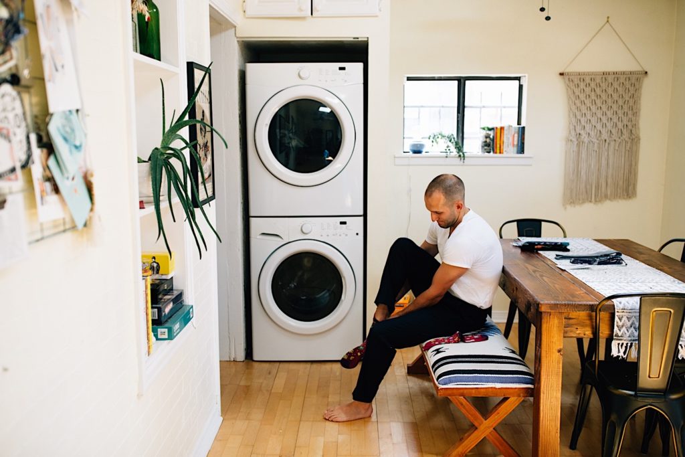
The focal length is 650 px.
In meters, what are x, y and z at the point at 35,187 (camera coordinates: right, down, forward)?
(-0.57, -0.08, 1.21)

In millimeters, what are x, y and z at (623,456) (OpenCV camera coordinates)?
(1184, 962, 2736)

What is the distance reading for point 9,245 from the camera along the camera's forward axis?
3.65 feet

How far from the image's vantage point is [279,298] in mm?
3855

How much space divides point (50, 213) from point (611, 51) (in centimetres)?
429

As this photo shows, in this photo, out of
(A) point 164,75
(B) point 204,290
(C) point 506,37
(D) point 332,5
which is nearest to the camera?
(A) point 164,75

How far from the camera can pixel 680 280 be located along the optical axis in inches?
110

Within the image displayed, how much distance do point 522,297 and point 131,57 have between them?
5.84 ft

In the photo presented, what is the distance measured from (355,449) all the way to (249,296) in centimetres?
150

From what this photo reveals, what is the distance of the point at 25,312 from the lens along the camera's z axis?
1.20 m

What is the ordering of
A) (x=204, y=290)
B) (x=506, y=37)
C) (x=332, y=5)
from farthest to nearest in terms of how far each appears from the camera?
(x=506, y=37), (x=332, y=5), (x=204, y=290)

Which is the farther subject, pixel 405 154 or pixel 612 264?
pixel 405 154

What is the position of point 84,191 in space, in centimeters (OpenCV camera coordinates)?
(-57, -8, 143)

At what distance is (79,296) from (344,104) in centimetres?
247

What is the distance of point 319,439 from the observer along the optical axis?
9.56ft

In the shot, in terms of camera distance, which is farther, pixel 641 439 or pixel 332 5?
pixel 332 5

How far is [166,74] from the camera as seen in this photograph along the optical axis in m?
2.22

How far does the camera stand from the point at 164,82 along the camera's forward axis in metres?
2.28

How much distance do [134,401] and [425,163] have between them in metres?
3.20

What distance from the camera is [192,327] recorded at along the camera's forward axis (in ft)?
8.20

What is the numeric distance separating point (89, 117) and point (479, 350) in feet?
6.06

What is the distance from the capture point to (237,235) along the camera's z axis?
380 cm
